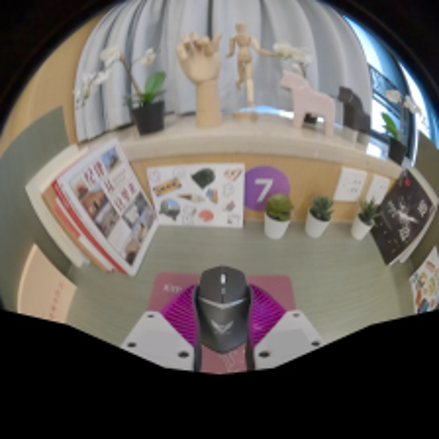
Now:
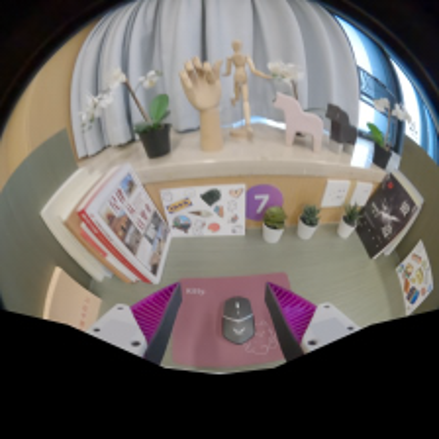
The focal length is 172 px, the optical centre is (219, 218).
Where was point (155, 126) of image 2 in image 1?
[148, 99]
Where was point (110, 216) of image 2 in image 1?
[82, 189]
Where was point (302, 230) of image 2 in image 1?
[311, 225]
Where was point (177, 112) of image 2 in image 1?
[178, 95]
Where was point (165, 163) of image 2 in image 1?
[154, 138]
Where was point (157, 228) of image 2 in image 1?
[141, 212]
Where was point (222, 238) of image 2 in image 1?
[215, 229]
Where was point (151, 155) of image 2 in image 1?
[142, 132]
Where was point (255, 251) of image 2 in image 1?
[253, 248]
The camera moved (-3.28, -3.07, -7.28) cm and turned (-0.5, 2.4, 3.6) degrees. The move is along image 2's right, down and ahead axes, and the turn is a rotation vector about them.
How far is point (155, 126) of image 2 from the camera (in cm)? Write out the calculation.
Match in image 1: (148, 99)
Lens distortion: too large to triangulate
Estimated depth ≈ 36.9 cm
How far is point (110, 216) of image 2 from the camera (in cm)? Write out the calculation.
Match in image 1: (82, 189)
Lens distortion: too large to triangulate
Estimated depth ≈ 27.4 cm
